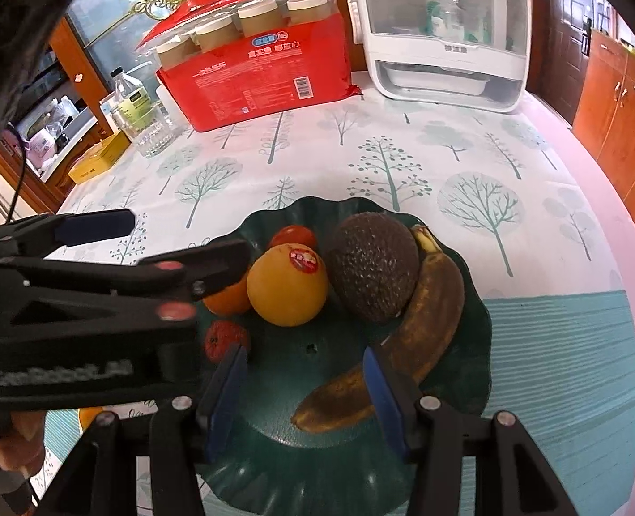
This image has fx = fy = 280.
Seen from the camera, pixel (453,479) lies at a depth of 4.3cm.
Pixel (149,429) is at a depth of 5.8cm.
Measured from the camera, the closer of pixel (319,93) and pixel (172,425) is pixel (172,425).
